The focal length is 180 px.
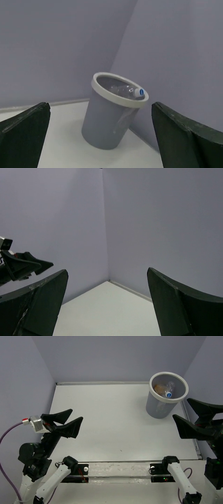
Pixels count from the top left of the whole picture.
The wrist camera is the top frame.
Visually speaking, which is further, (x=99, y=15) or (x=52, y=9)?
(x=99, y=15)

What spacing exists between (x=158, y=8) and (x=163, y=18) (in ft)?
0.20

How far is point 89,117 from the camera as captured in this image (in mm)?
791

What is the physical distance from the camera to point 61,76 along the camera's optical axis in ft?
3.11

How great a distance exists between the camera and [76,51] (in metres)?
0.94

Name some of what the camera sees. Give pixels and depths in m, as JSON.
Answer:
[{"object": "capped bottle", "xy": [137, 92], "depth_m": 0.860}, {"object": "bin", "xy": [109, 127], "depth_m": 0.746}]

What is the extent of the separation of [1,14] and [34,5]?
0.12 m

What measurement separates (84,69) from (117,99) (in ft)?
1.39

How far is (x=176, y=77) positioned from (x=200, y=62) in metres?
0.13

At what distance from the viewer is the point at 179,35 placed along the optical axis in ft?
2.92

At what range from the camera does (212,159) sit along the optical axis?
6.5 centimetres

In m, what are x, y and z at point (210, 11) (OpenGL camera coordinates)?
(0.429, 0.316, -0.799)

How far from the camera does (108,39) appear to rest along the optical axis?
1.06 meters

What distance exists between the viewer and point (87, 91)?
1.15 meters

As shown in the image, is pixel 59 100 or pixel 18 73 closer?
pixel 18 73

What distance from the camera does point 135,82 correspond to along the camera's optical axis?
1.07 metres

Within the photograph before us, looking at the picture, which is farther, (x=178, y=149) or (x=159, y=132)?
(x=159, y=132)

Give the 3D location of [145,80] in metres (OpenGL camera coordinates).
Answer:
(0.190, 0.021, -1.028)
